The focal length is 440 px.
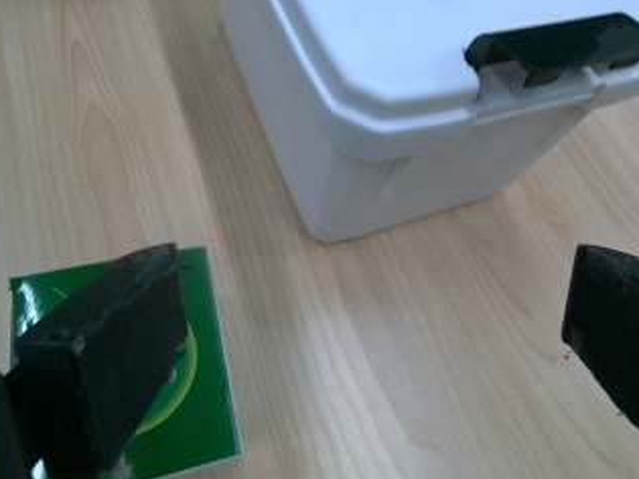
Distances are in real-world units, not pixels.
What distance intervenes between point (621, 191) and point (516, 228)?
0.107 meters

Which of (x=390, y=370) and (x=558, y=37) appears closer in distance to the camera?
(x=558, y=37)

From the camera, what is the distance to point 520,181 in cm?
32.7

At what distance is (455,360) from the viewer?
0.861 feet

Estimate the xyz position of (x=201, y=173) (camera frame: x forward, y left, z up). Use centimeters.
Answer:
(29.3, 7.7, 4.3)

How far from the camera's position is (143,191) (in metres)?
0.282

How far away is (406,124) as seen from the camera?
157 mm

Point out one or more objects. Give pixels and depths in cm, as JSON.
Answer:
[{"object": "green carton", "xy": [203, 413], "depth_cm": 16.4}, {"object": "white box", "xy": [396, 108], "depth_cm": 15.3}]

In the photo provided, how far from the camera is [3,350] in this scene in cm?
23.3

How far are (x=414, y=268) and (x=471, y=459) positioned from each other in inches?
4.50

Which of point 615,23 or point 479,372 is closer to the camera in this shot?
point 615,23

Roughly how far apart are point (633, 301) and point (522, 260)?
241mm

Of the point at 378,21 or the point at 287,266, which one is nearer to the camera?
the point at 378,21

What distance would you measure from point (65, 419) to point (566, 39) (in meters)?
0.183

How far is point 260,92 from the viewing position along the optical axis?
0.929 feet

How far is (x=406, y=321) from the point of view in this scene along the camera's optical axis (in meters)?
0.268

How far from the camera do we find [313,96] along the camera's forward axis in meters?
0.164

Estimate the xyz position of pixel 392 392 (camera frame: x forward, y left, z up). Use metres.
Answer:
(0.250, -0.042, -0.087)
